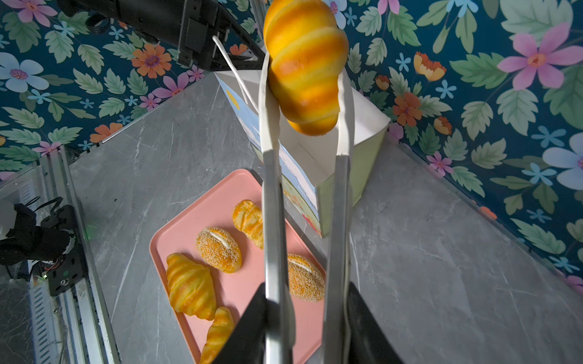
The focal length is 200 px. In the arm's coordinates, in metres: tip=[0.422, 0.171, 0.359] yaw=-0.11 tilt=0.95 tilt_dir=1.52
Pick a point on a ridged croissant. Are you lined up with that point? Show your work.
Ridged croissant: at (304, 69)
Spot straight below the gripper: (303, 292)
Offset right in the image ≈ 0.002 m
Offset up in the image ≈ 0.098 m
Image right, in the arm's axes = (cos(yaw), sin(yaw)) = (cos(-0.11), sin(-0.11)) = (0.994, -0.110)
Image up, in the arm's axes = (-sin(yaw), cos(yaw)) = (0.110, 0.994)
Move = offset right * image right + offset up * image up = 0.002 * (0.994, -0.110) + 0.098 * (0.110, 0.994) = (0.013, 0.097) m
New position = tip + move = (0.422, 0.171) + (0.013, 0.097) = (0.435, 0.268) m
Distance to move = sqrt(0.013^2 + 0.097^2) = 0.098 m
Lined up (within 0.02 m)? 0.098 >= 0.02, so no
